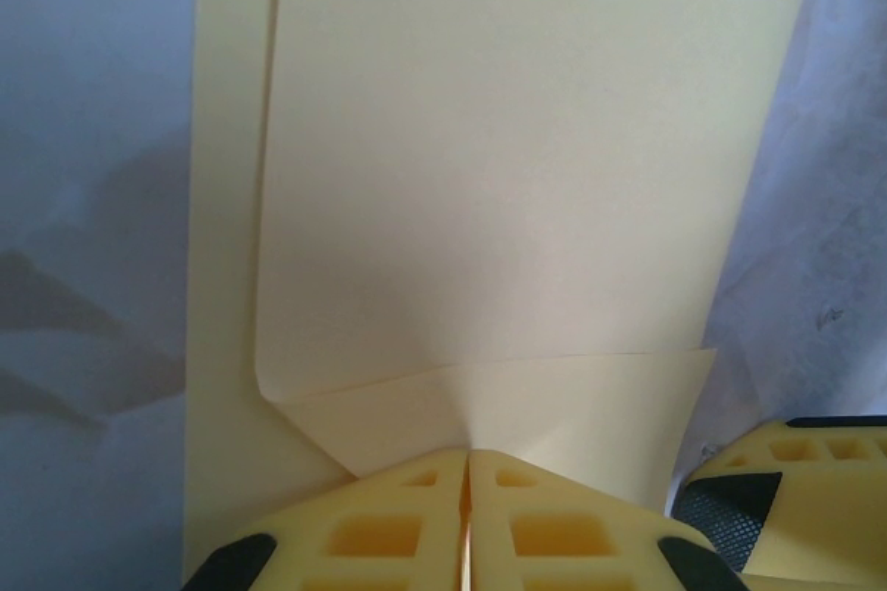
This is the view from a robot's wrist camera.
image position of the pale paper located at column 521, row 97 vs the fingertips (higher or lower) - higher
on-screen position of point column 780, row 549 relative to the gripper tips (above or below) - below
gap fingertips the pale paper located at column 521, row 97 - 5.9 cm
